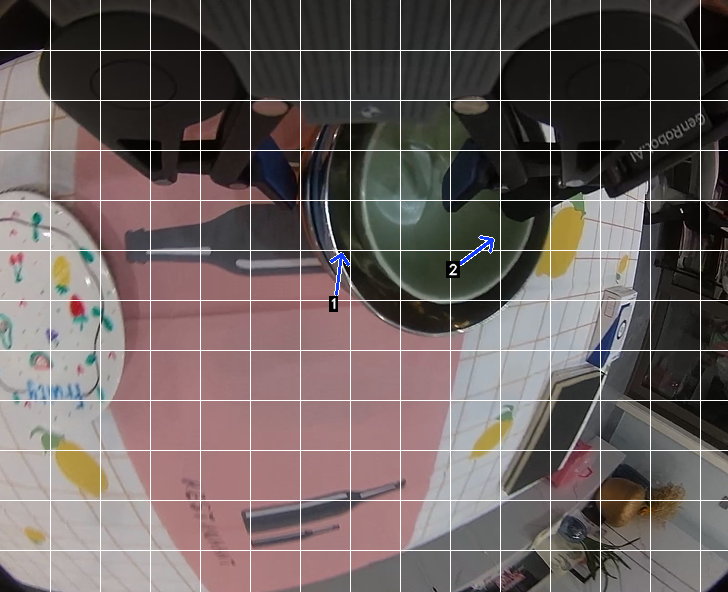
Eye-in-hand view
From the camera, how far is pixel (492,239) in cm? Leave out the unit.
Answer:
15.0
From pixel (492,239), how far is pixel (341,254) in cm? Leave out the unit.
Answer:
7.7
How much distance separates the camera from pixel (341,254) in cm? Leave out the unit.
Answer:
11.2
